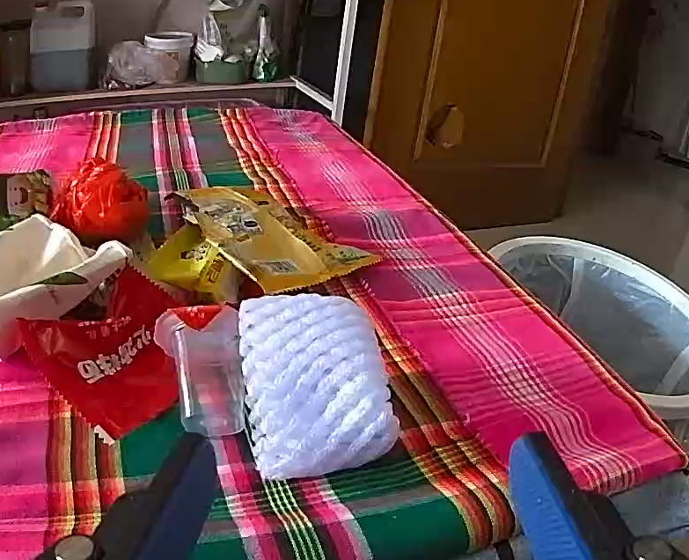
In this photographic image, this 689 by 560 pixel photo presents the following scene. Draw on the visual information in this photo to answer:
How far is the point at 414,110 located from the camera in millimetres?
1312

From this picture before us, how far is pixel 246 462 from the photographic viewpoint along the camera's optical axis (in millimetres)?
198

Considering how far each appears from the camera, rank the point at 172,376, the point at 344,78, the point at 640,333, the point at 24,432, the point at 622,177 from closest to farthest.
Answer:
the point at 24,432 → the point at 172,376 → the point at 640,333 → the point at 344,78 → the point at 622,177

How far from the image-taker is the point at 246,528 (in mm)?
164

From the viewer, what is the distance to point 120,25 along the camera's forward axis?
121.2 cm

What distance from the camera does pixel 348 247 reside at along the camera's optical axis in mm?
336

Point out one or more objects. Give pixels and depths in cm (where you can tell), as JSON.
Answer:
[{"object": "red wrapper", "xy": [105, 355], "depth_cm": 22.8}, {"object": "white foam net sleeve", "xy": [316, 390]}, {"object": "crumpled white paper bag", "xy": [34, 280]}, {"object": "crumpled red plastic bag", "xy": [102, 205], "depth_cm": 26.5}, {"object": "clear plastic cup", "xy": [210, 372]}]

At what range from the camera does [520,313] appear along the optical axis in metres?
0.313

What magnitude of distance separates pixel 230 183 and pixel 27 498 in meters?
0.307

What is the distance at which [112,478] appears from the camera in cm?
18.0

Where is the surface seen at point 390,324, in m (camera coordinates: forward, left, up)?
(0.288, -0.024, -0.024)

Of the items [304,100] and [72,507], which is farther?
[304,100]

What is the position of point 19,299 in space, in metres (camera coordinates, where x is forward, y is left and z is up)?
(0.206, 0.142, -0.007)

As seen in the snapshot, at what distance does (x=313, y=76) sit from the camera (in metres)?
1.326

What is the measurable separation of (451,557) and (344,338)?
0.289 feet

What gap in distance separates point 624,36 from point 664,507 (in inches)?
119.30

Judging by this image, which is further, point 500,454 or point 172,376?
point 172,376

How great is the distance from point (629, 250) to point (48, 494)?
6.272 ft
